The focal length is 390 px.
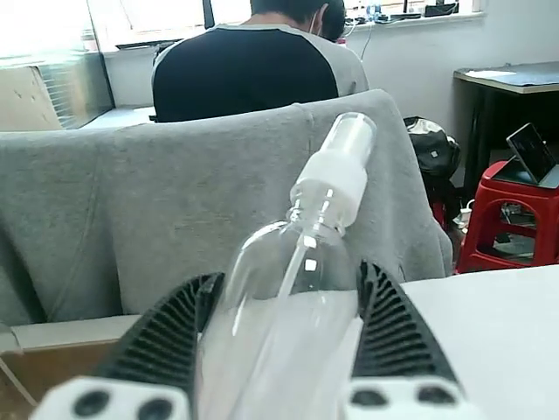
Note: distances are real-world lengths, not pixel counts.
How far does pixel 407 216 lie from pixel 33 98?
131.6 cm

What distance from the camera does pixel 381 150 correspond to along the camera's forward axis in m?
0.397

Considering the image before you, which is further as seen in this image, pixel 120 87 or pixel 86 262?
pixel 120 87

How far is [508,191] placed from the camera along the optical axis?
3.686 ft

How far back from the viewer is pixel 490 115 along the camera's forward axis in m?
1.690

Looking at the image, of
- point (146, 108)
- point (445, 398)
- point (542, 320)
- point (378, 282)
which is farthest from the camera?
point (146, 108)

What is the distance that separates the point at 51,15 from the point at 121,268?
1.729 meters

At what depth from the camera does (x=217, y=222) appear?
383mm

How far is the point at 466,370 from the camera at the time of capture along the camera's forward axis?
1.020ft

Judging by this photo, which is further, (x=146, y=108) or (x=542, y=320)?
(x=146, y=108)

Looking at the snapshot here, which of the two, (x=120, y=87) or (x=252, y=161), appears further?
(x=120, y=87)

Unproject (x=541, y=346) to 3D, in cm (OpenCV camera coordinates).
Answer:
(20.9, 11.2, 32.4)

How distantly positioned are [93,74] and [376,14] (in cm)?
134.8

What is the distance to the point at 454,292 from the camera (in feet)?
1.302

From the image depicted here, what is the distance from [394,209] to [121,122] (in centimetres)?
144.1

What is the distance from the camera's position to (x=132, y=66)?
1944mm

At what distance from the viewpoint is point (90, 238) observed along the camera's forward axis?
0.402 meters

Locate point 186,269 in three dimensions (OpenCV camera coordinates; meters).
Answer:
(-0.101, 0.059, 0.396)

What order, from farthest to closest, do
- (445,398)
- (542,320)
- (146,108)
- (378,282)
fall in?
(146,108)
(542,320)
(378,282)
(445,398)

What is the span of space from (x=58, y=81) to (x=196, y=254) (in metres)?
1.487

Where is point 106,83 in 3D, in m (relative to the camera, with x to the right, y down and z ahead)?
(-0.887, -0.622, 1.943)

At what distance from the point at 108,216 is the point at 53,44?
1627mm

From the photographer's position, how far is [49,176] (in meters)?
0.378
